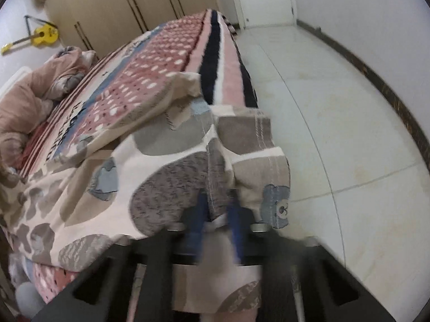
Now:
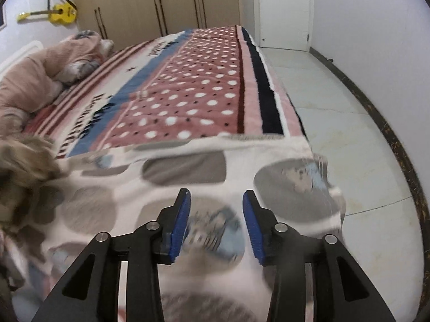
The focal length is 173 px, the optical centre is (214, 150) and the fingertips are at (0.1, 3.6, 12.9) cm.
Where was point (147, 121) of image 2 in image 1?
[99, 117]
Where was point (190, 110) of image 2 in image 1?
[132, 97]
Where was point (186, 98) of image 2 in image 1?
[134, 88]
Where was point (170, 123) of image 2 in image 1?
[112, 113]
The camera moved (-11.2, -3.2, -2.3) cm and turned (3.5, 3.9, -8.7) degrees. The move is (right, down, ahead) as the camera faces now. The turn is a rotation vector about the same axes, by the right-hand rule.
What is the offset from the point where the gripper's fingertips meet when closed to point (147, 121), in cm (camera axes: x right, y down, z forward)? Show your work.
Same point in image 1: (99, 117)
Lens distortion: too large to triangulate
Estimated depth ≈ 29.4 cm
Right of the camera ≈ -12.3 cm
Down from the camera ≈ -5.2 cm
From the fingertips = (right, down, depth) − fingertips = (-12.3, -5.2, 29.4) − (0.1, 3.6, 12.9) = (-12.4, -8.8, 16.5) cm
Would closing now pinch that exact spot? no
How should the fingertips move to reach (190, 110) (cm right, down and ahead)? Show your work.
Same point in image 1: (132, 97)
Lens distortion: too large to triangulate
Estimated depth ≈ 29.9 cm
Right of the camera ≈ -4.3 cm
Down from the camera ≈ -7.1 cm
From the fingertips = (right, down, depth) − fingertips = (-4.3, -7.1, 29.9) − (0.1, 3.6, 12.9) = (-4.4, -10.7, 17.0) cm
Would closing now pinch that exact spot? no
